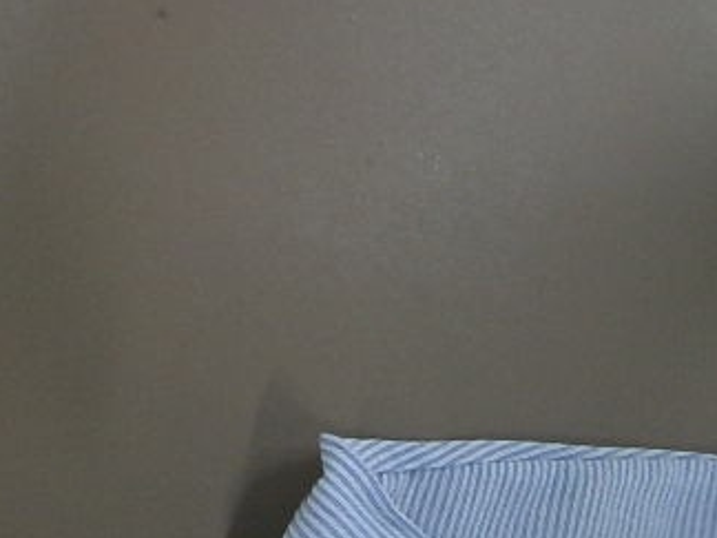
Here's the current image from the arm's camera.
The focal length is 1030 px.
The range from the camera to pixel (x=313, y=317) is 11in.
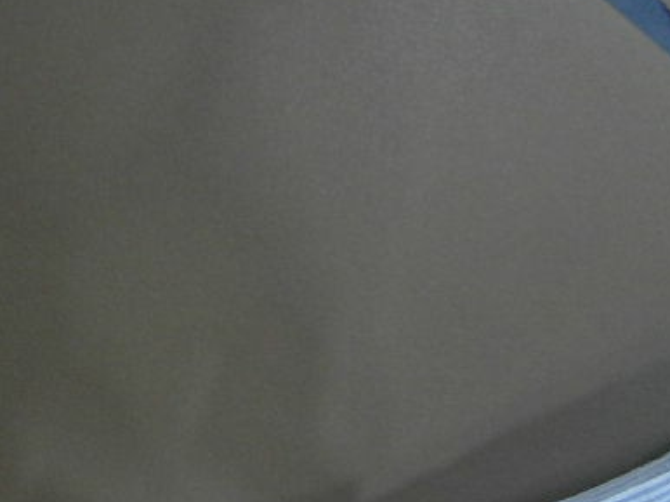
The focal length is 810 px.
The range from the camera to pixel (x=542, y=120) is 8in.
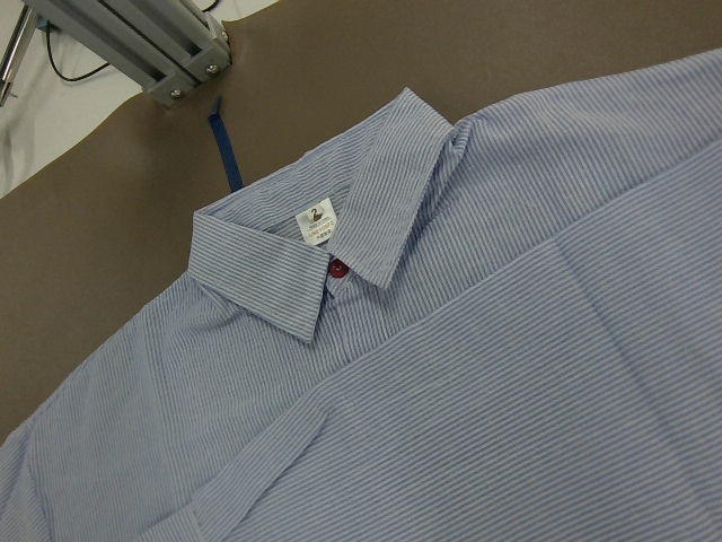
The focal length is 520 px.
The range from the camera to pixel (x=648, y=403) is 9in.
